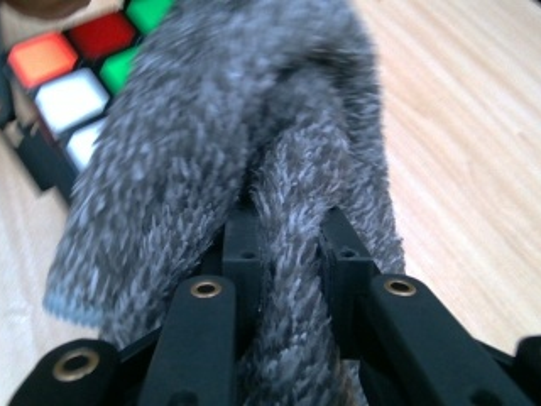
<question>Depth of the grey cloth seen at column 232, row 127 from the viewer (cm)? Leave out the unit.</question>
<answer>8.4</answer>
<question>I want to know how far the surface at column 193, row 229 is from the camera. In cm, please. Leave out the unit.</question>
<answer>8.4</answer>
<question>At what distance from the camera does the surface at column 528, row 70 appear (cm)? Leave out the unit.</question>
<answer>32.8</answer>
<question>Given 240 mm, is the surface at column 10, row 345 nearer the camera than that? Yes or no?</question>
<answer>yes</answer>
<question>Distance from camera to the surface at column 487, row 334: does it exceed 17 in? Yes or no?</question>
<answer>no</answer>
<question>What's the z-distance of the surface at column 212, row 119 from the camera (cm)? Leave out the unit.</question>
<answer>8.2</answer>
